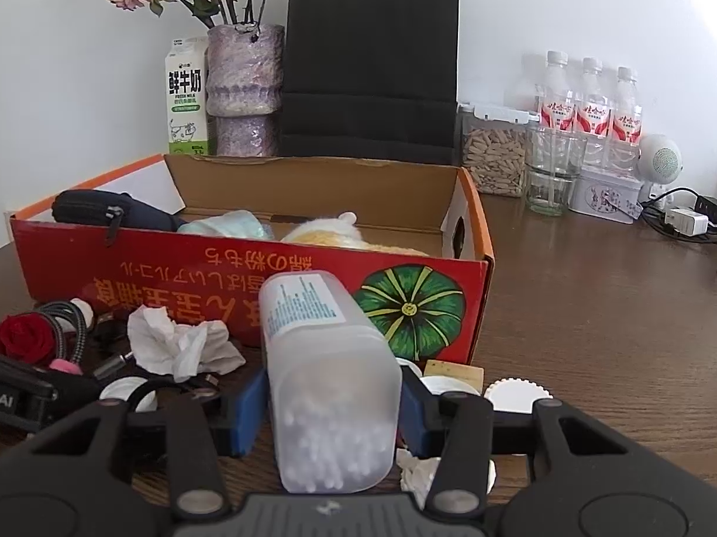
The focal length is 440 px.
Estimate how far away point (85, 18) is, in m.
0.738
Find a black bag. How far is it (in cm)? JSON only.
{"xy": [371, 66], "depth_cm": 55.7}
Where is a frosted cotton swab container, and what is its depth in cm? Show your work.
Pixel: (330, 376)
Endpoints: (269, 388), (401, 373)
Size in the image = sqrt((401 - 269)^2 + (388 - 373)^2) = 133 px
Physical size ≈ 3.5 cm
Distance = focal length * physical size / size in the image = 440 * 3.5 / 133 = 11.6 cm
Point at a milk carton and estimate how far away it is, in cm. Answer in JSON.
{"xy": [185, 104], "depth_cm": 66.6}
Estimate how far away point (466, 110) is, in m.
0.544
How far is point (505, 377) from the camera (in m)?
0.229
